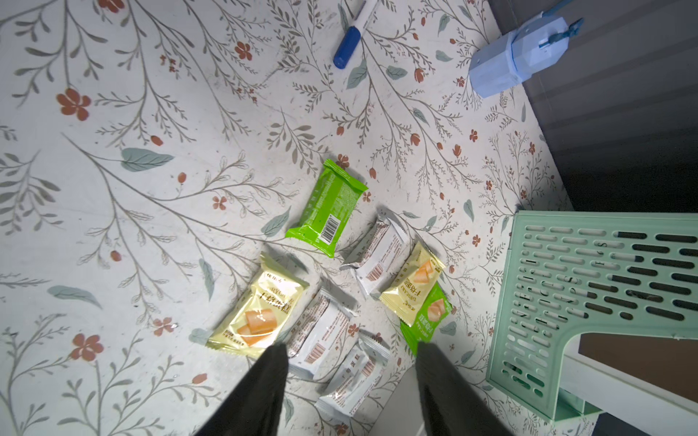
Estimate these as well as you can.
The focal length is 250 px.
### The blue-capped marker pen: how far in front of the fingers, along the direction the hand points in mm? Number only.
238

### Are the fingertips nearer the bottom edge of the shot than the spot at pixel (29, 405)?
no

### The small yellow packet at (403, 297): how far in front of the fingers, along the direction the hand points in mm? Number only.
151

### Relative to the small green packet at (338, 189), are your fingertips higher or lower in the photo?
lower

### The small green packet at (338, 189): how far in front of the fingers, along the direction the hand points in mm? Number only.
171

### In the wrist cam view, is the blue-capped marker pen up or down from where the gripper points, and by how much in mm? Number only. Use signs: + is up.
129

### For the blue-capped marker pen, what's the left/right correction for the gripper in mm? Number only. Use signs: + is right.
5

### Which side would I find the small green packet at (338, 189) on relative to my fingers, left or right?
left

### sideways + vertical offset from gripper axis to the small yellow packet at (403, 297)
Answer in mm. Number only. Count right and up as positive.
(64, -117)

